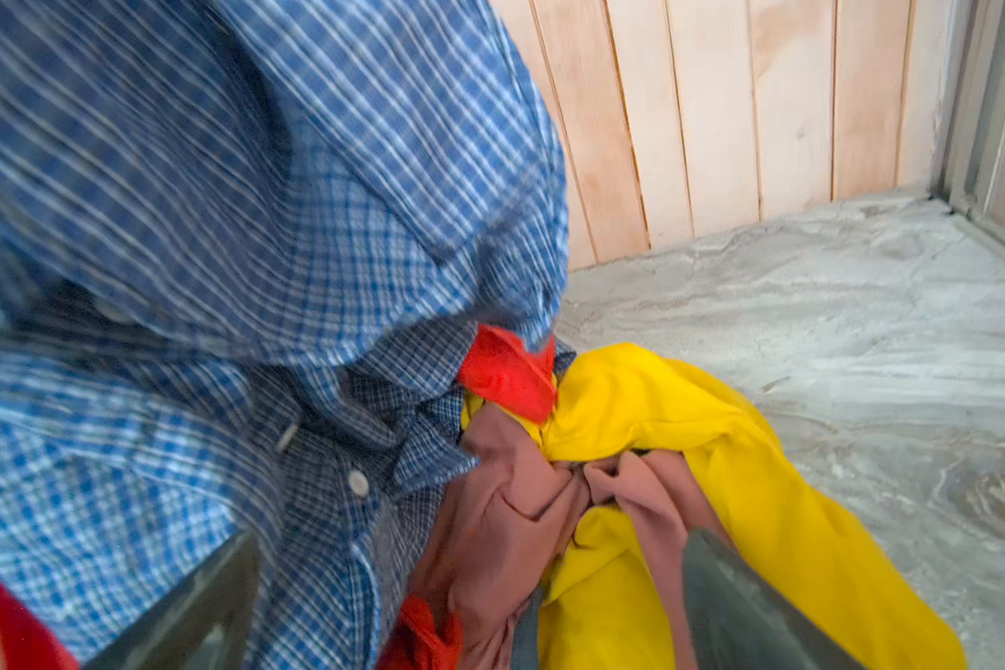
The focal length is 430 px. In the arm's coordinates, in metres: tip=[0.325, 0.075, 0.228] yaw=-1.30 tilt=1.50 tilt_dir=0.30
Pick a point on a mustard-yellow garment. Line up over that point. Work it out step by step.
Mustard-yellow garment: pixel (638, 400)
Spot straight below the gripper: below the image
Error right in the image ~ 0.062 m
Error up in the image ~ 0.145 m
Image right, in the arm's axes = (cos(yaw), sin(yaw)) = (cos(-1.30), sin(-1.30)) = (0.267, -0.964)
Image up, in the arm's axes = (-sin(yaw), cos(yaw)) = (0.964, 0.267)
Move = error right * image right + error up * image up = 0.062 * (0.267, -0.964) + 0.145 * (0.964, 0.267) = (0.156, -0.021) m
Target = tip + move = (0.325, 0.075) + (0.156, -0.021) = (0.481, 0.054) m
Distance to move = sqrt(0.156**2 + (-0.021)**2) = 0.157 m
Lined up already (within 0.02 m)? 0.157 >= 0.02, so no
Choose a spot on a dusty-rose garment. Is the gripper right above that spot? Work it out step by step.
Dusty-rose garment: pixel (513, 508)
Spot straight below the gripper: below the image
Error right in the image ~ -0.029 m
Error up in the image ~ 0.109 m
Image right, in the arm's axes = (cos(yaw), sin(yaw)) = (cos(-1.30), sin(-1.30)) = (0.267, -0.964)
Image up, in the arm's axes = (-sin(yaw), cos(yaw)) = (0.964, 0.267)
Move = error right * image right + error up * image up = -0.029 * (0.267, -0.964) + 0.109 * (0.964, 0.267) = (0.097, 0.057) m
Target = tip + move = (0.325, 0.075) + (0.097, 0.057) = (0.422, 0.132) m
Distance to move = sqrt(0.097**2 + 0.057**2) = 0.113 m
Lined up (within 0.02 m)? 0.113 >= 0.02, so no
